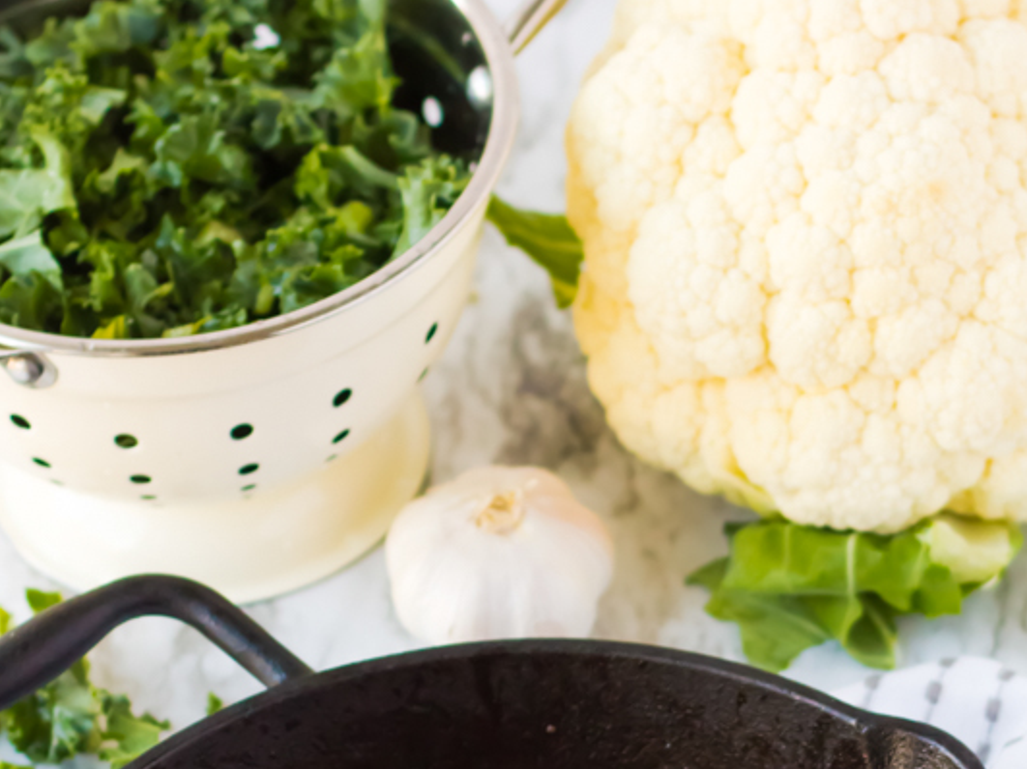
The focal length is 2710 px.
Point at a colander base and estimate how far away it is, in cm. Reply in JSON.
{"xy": [221, 528], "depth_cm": 76.7}
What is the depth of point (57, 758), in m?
0.744
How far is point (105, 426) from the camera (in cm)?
70.1
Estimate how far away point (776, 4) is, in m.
0.739
